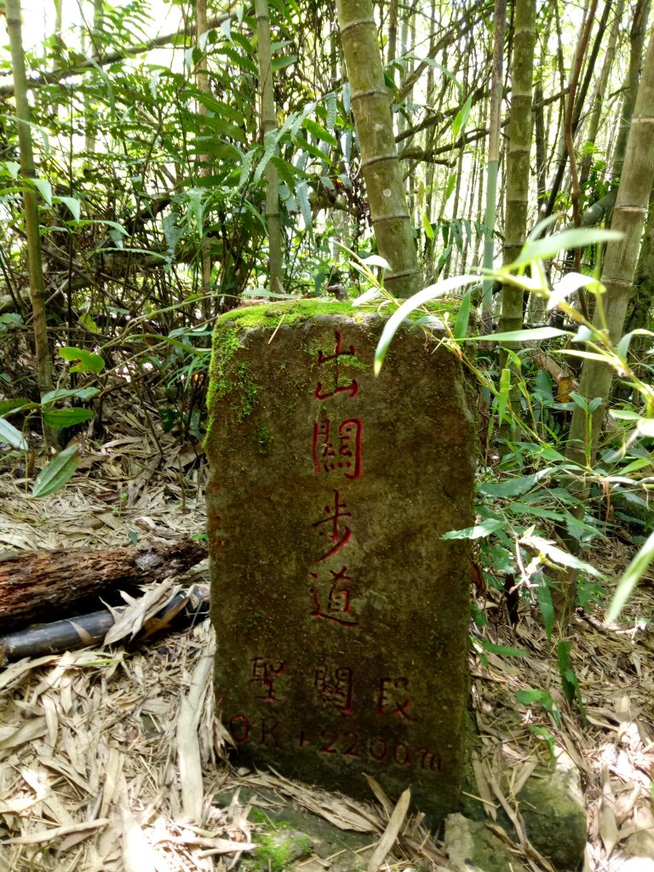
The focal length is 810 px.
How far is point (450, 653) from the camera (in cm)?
103.6
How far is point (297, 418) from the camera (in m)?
1.017
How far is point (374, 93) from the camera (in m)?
1.154
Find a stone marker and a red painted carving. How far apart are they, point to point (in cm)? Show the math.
Stone marker: at (339, 548), depth ≈ 103.7 cm
Red painted carving: at (335, 527), depth ≈ 103.1 cm
Offset in the image plane ≈ 2.9 cm
Depth offset = 103.7 − 103.1 = 0.6 cm
Total distance = √(offset in the image plane² + depth offset²) = √(2.9² + 0.6²) = 3.0 cm
